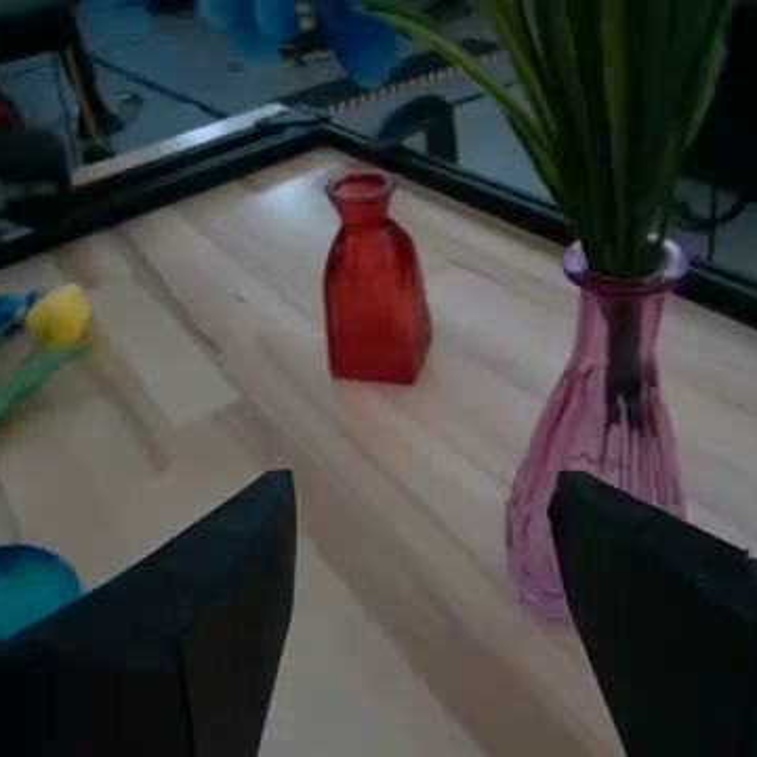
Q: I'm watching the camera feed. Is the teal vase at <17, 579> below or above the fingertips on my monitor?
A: Below
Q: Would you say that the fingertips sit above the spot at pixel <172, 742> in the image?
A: Yes
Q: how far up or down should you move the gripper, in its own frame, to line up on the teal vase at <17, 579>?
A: Down: 7.4 centimetres
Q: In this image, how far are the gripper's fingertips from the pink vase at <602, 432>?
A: 11.4 centimetres
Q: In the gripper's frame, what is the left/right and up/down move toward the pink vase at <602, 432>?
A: Right: 6.0 centimetres; down: 3.1 centimetres
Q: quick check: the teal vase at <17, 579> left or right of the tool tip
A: Left
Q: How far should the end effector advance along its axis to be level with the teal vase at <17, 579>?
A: 7.7 centimetres
